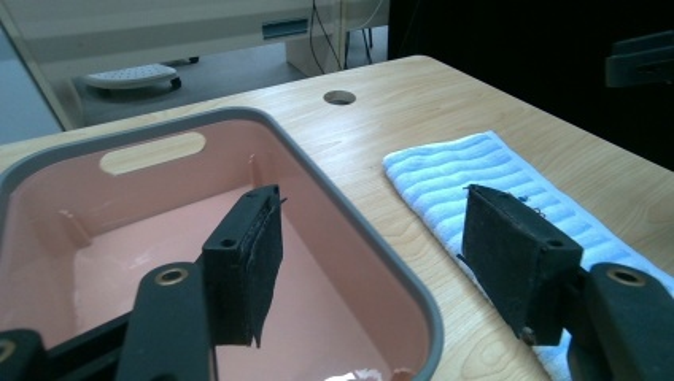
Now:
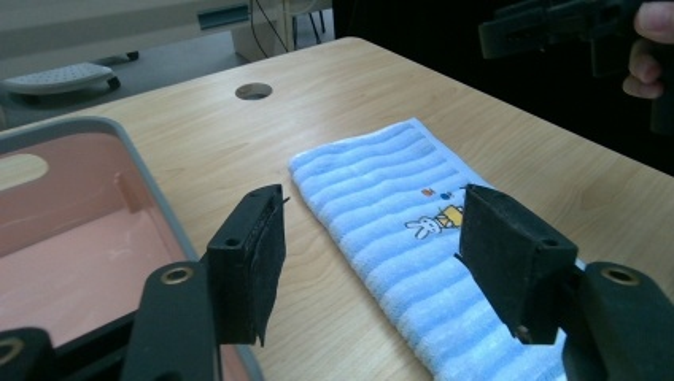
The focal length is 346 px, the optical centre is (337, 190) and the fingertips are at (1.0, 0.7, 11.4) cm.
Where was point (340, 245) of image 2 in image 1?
[436, 230]
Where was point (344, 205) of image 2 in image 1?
[436, 198]
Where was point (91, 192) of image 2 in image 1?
[228, 169]
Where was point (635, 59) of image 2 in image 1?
out of view
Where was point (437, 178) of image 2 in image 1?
[515, 184]
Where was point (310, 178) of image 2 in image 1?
[404, 174]
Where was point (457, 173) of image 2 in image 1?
[531, 181]
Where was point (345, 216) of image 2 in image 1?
[439, 207]
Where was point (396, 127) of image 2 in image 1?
[475, 137]
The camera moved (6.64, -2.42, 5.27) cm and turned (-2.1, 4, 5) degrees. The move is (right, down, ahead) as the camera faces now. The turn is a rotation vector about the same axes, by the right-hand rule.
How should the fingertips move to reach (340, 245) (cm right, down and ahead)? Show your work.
Match in image 1: (436, 230)
Lens distortion: small
With the camera's turn undone = (436, 230) rotated by (2.1, -4, -5) degrees = (413, 209)
Parallax in x = 413 - 340 = 73 px
Pixels from centre = 413 - 337 = 76 px
Depth = (focal length * move right - pixels from centre * move ahead) / parallax = (346 * 6.64 - 76 * 5.27) / 73 = (2297.44 - 400.52) / 73 = 1896.92 / 73 = 26.0 cm
Right of the camera = (x - centre x) * depth / focal length = (340 - 337) * 26.0 / 346 = 0.2 cm
Down from the camera = (y - centre y) * depth / focal length = (245 - 190) * 26.0 / 346 = 4.1 cm
From the fingertips = (right, down, depth) - fingertips = (0.2, 4.1, 26.0) - (1.0, 0.7, 11.4) = (-0.8, 3.4, 14.6) cm
Between the fingers? no
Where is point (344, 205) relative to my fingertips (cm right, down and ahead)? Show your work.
Match in image 1: (436, 198)
Lens distortion: small
With the camera's turn undone = (436, 198) rotated by (2.1, -4, -5) degrees = (410, 178)
Parallax in x = 410 - 344 = 66 px
Pixels from centre = 410 - 337 = 73 px
Depth = (focal length * move right - pixels from centre * move ahead) / parallax = (346 * 6.64 - 73 * 5.27) / 66 = (2297.44 - 384.71) / 66 = 1912.73 / 66 = 29.0 cm
Right of the camera = (x - centre x) * depth / focal length = (344 - 337) * 29.0 / 346 = 0.6 cm
Down from the camera = (y - centre y) * depth / focal length = (205 - 190) * 29.0 / 346 = 1.3 cm
From the fingertips = (right, down, depth) - fingertips = (0.6, 1.3, 29.0) - (1.0, 0.7, 11.4) = (-0.4, 0.6, 17.6) cm
Between the fingers? no
